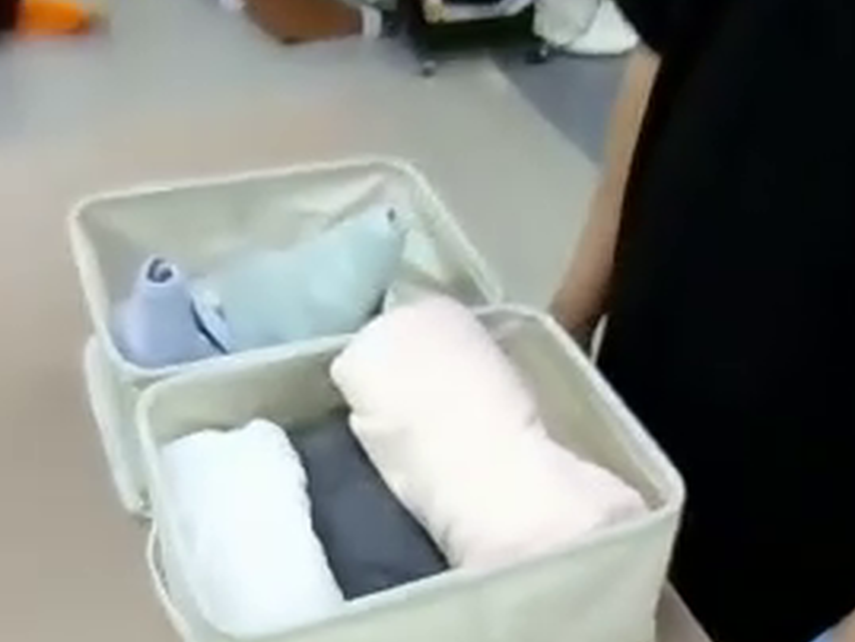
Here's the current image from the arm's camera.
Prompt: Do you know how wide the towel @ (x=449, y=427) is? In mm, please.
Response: Roughly 99 mm.

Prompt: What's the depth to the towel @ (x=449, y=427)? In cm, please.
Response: It's about 67.2 cm away.

